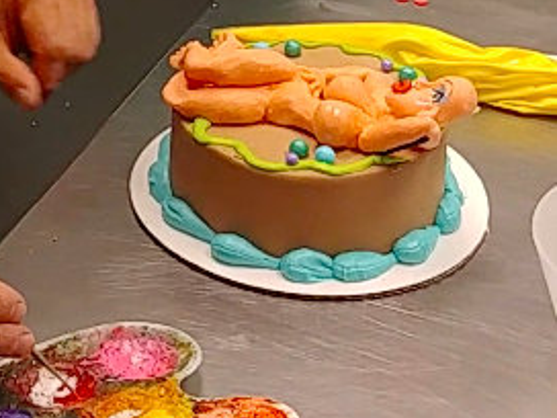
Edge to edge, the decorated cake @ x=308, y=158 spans 0.19 meters.
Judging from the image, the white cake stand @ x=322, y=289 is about 0.22 meters long.
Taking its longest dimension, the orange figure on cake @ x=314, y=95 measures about 0.20 meters.
